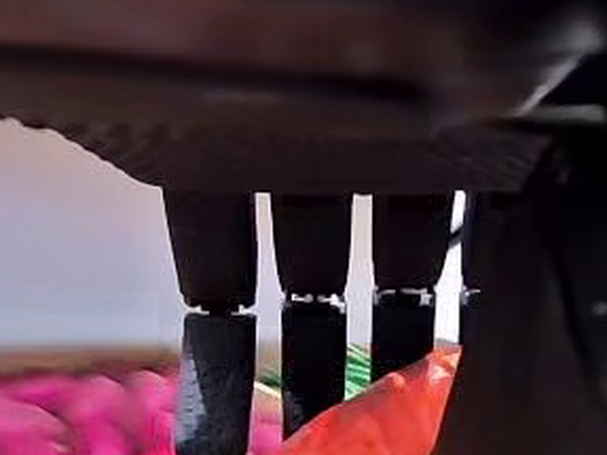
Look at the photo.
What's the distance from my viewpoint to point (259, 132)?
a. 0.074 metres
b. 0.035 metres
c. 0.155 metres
a. 0.074 metres
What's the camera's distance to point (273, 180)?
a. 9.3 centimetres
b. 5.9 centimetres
a. 9.3 centimetres
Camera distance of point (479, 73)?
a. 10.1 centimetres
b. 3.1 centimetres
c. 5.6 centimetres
c. 5.6 centimetres
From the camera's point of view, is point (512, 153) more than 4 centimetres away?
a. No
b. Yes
b. Yes
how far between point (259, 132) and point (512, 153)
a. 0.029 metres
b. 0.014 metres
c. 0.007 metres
a. 0.029 metres
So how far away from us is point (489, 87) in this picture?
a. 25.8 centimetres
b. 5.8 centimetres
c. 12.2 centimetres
b. 5.8 centimetres
